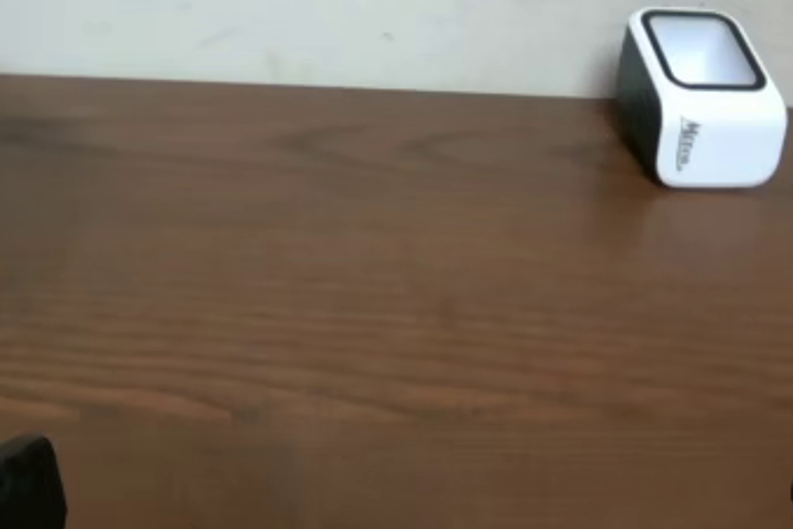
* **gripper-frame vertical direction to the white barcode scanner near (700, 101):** Down
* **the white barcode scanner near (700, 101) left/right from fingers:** Right 17.6 centimeters
